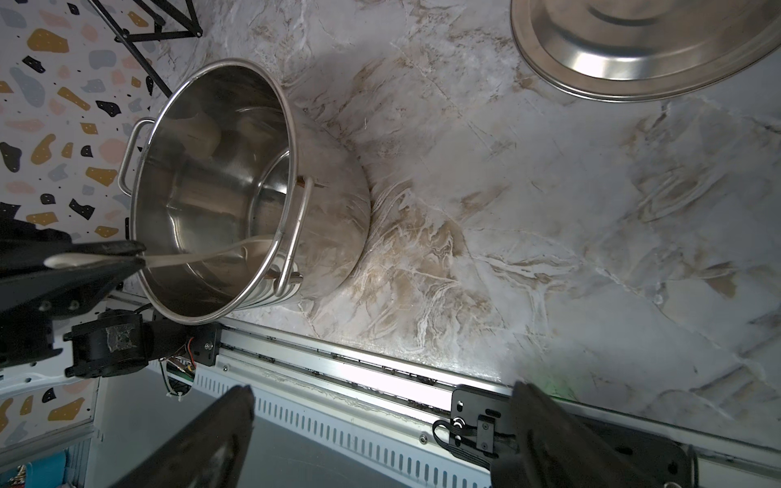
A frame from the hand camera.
the steel lid at pixel (611, 49) offset from the fingertips along pointing direction:
27 centimetres
the large steel pot at pixel (245, 171) offset from the fingertips along pointing direction:
38 centimetres
EE-frame vertical error the steel lid at pixel (611, 49):
up 13 centimetres
the large steel pot at pixel (245, 171) lateral offset from the jaws:
left 23 centimetres
sideways alignment to the steel lid at pixel (611, 49):
right 23 centimetres
